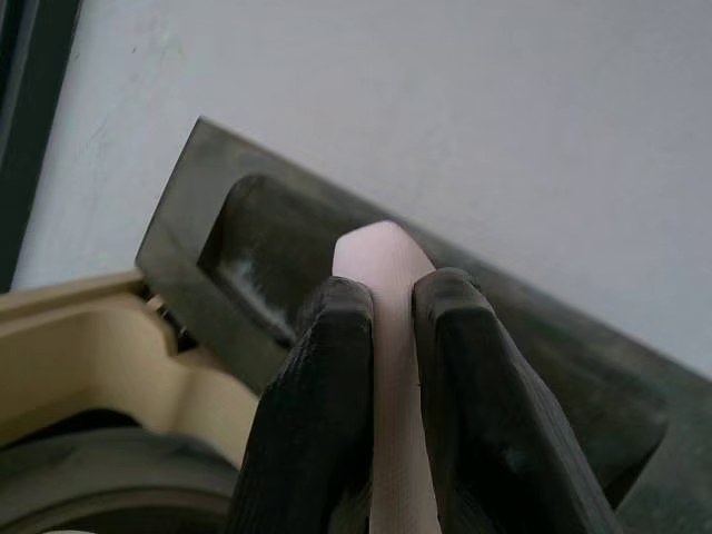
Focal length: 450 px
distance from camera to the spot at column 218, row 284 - 33.3 cm.
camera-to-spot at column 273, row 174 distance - 32.2 cm.
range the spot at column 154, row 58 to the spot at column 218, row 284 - 39.9 cm.
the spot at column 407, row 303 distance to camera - 9.4 cm.
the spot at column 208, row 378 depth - 32.7 cm.
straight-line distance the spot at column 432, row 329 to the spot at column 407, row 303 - 1.9 cm.
